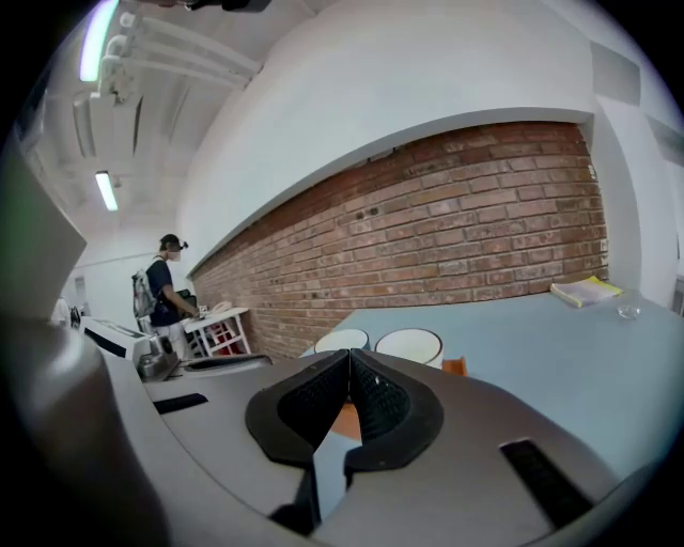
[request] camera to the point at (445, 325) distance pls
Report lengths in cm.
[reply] 46.3 centimetres
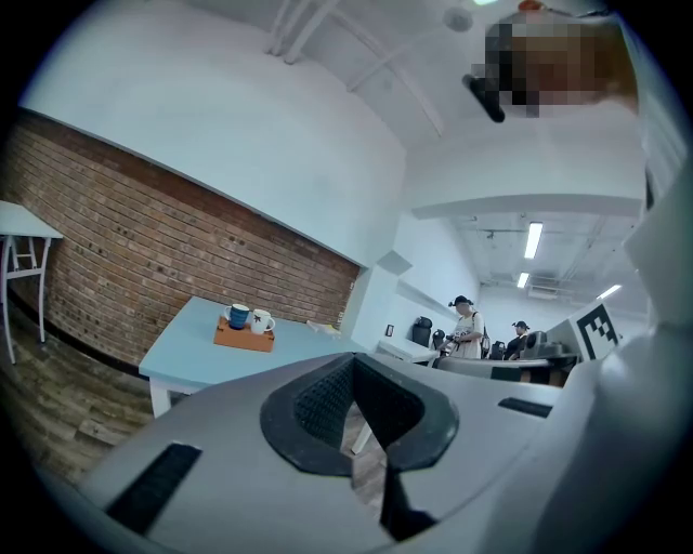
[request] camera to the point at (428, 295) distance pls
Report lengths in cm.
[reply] 230.6 centimetres
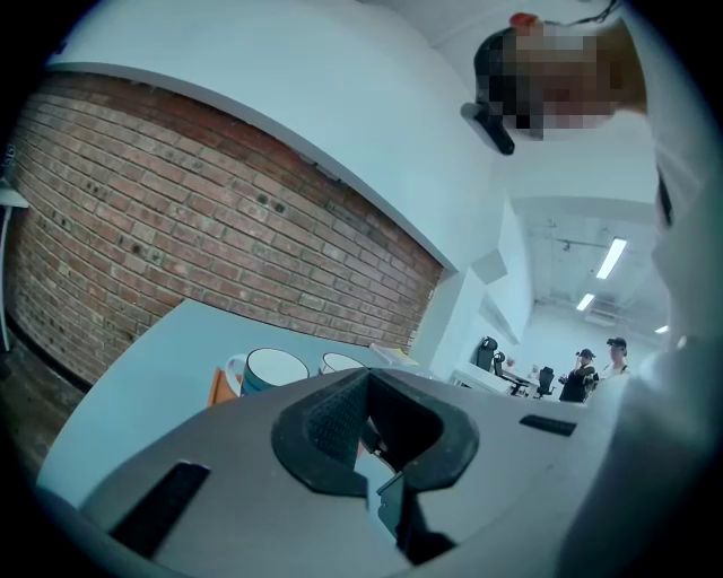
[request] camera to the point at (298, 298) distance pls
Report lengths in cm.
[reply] 67.4 centimetres
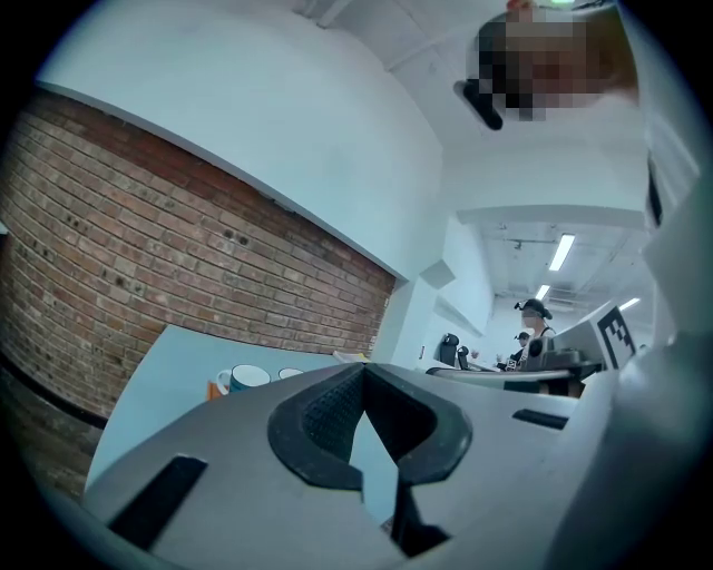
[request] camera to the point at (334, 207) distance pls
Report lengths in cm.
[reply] 74.9 centimetres
